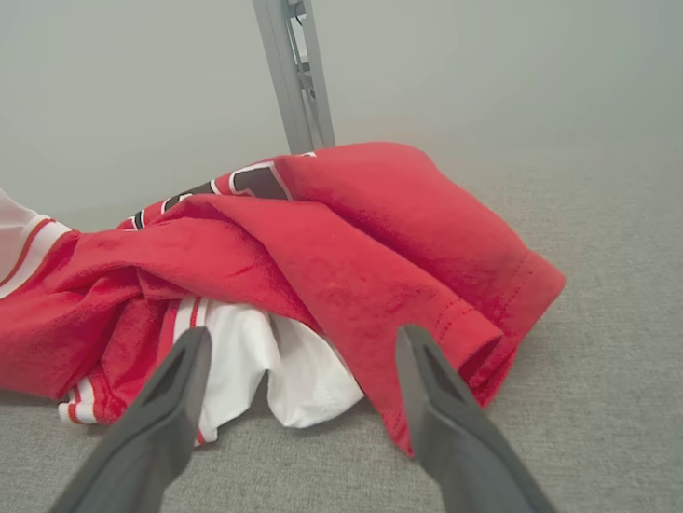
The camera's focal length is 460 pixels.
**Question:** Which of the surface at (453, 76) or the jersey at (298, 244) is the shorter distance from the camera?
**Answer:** In the comparison between the surface at (453, 76) and the jersey at (298, 244), the closer to the camera is the jersey at (298, 244).

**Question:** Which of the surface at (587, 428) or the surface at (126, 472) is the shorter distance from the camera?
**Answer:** In the comparison between the surface at (587, 428) and the surface at (126, 472), the closer to the camera is the surface at (126, 472).

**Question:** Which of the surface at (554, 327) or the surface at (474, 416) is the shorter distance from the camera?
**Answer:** In the comparison between the surface at (554, 327) and the surface at (474, 416), the closer to the camera is the surface at (474, 416).

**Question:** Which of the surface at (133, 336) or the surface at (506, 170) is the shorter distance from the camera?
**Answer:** In the comparison between the surface at (133, 336) and the surface at (506, 170), the closer to the camera is the surface at (133, 336).

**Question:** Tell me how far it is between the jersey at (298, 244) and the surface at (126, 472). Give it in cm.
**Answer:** The real-world distance between the jersey at (298, 244) and the surface at (126, 472) is approximately 13.1 cm.

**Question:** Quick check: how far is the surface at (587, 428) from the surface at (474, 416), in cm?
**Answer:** Measured in 3D, the distance from the surface at (587, 428) to the surface at (474, 416) is 11.2 cm.

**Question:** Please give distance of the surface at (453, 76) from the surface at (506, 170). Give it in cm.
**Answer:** A straight line from the surface at (453, 76) to the surface at (506, 170) would be 31.6 cm long.

